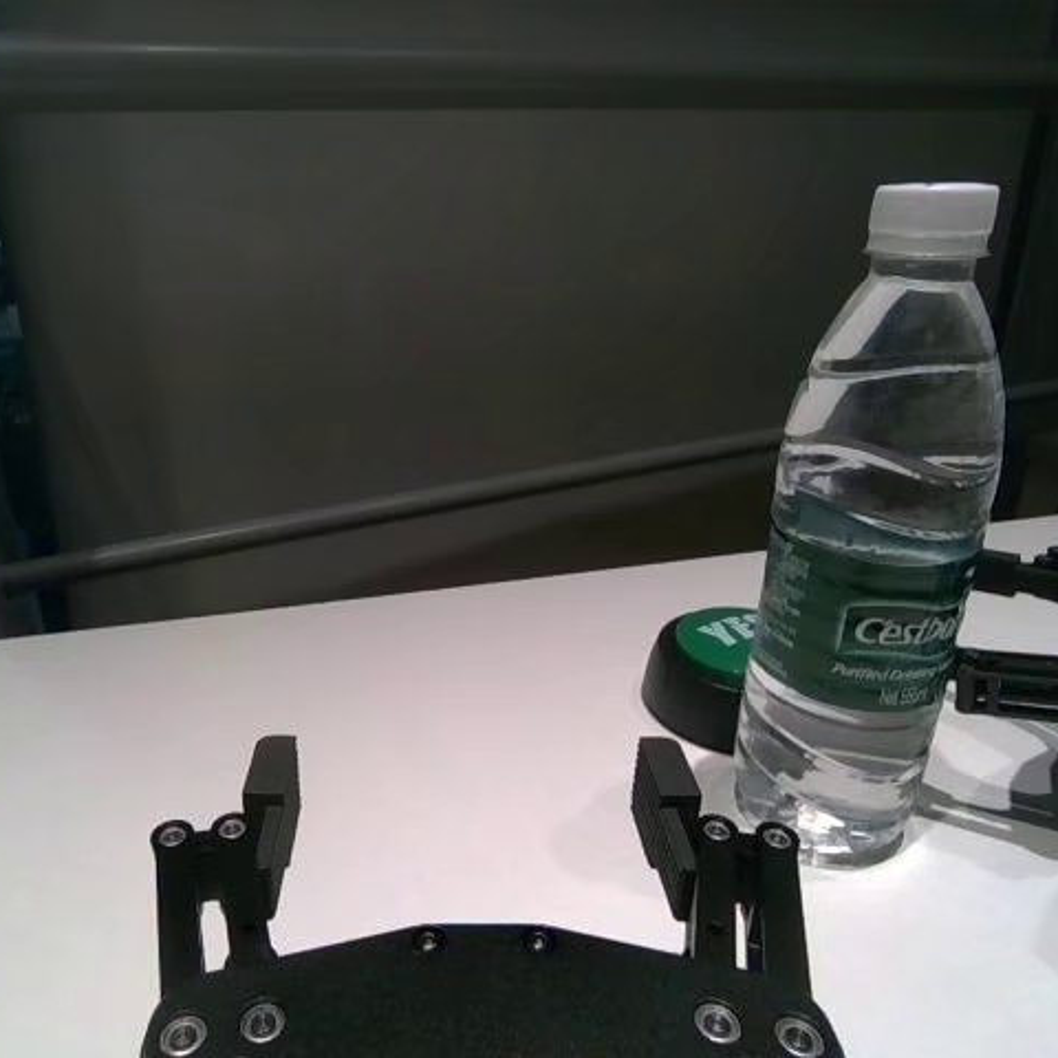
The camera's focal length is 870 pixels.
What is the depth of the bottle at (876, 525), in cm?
29.8
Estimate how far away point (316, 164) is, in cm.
84.4
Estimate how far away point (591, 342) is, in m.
1.030
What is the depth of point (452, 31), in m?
0.808
